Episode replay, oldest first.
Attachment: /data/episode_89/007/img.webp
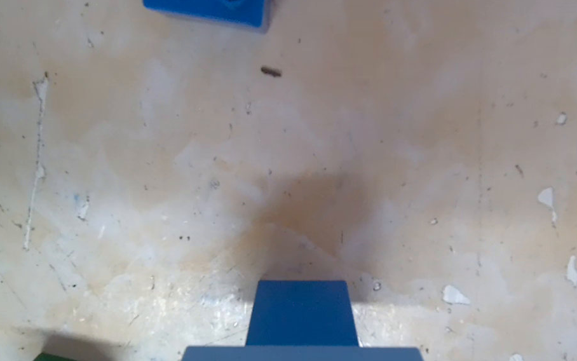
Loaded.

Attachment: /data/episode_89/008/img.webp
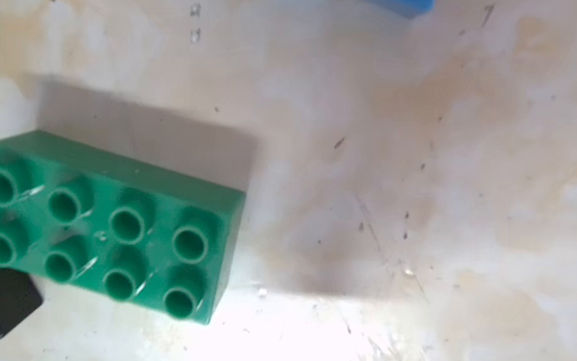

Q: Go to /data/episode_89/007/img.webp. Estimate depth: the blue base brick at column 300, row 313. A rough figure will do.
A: Estimated at 0.13m.
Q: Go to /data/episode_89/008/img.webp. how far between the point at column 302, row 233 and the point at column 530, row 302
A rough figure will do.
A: It comes to 0.07m.
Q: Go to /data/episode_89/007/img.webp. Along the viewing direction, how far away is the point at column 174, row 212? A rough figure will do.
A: I'd say 0.15m.
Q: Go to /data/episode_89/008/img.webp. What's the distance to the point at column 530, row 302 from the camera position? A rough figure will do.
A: Close to 0.12m.
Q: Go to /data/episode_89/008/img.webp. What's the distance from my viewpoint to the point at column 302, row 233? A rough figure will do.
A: Approximately 0.13m.
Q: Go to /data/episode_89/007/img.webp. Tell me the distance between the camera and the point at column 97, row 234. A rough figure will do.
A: 0.15m.
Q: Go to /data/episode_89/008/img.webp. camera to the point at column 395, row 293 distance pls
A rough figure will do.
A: It's 0.13m away.
